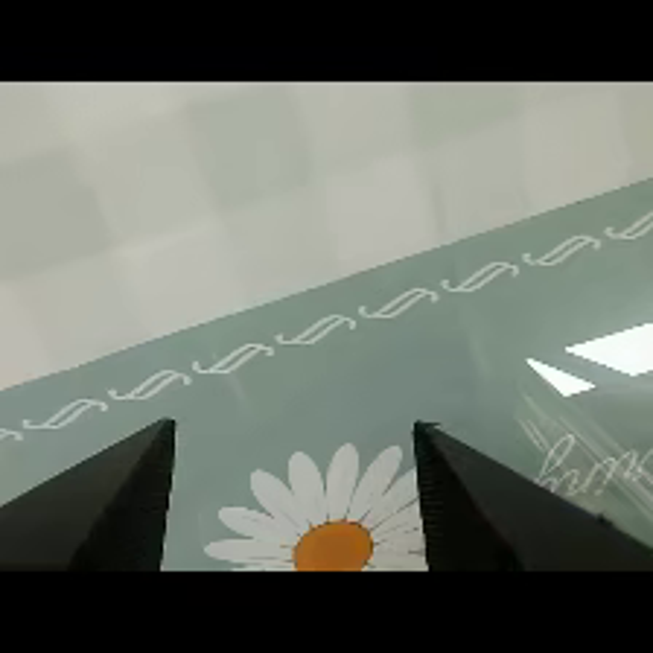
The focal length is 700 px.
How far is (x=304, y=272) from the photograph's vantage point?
264 mm

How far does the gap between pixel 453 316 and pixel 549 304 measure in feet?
0.14

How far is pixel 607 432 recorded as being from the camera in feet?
1.06

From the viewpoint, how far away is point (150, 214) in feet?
0.81

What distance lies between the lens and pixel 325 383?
28.6cm

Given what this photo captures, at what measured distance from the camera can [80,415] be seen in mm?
273

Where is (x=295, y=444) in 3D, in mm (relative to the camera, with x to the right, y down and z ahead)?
(-3, 45, 296)

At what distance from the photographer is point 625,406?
318 millimetres

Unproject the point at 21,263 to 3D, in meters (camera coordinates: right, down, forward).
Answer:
(-0.099, -0.026, 0.245)

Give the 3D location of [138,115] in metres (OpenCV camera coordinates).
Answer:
(-0.055, -0.074, 0.232)

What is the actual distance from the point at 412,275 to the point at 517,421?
3.52 inches

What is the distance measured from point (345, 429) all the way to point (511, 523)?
0.22 metres

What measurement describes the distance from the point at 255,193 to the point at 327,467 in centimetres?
12.4

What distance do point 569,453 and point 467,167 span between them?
14.8 cm

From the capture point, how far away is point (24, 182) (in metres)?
0.23

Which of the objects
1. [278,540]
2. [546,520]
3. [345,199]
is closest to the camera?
[546,520]

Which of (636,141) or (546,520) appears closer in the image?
(546,520)

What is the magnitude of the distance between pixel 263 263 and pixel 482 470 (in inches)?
6.90

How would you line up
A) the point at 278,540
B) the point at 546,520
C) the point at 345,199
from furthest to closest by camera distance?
the point at 278,540, the point at 345,199, the point at 546,520

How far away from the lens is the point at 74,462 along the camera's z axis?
281mm

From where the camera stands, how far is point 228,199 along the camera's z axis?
248mm

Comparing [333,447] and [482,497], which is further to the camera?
[333,447]

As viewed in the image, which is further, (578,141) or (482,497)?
(578,141)
